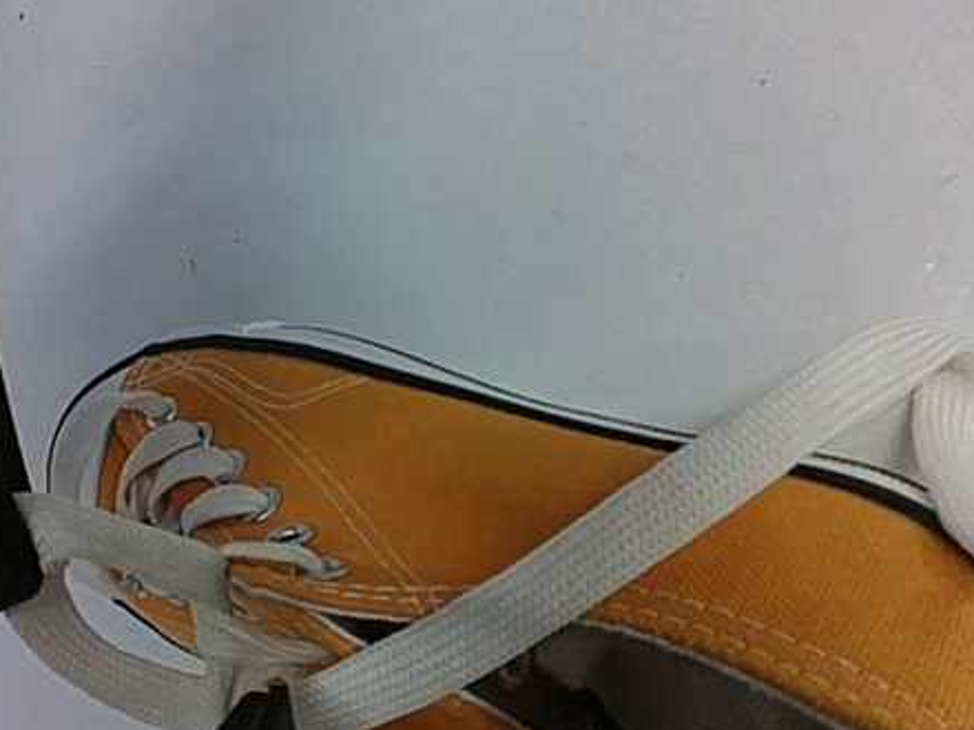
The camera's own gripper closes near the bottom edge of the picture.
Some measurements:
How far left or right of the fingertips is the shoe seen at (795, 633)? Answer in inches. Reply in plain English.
Compared with the fingertips, the shoe seen at (795, 633) sits off to the side by 1.7 in to the right.
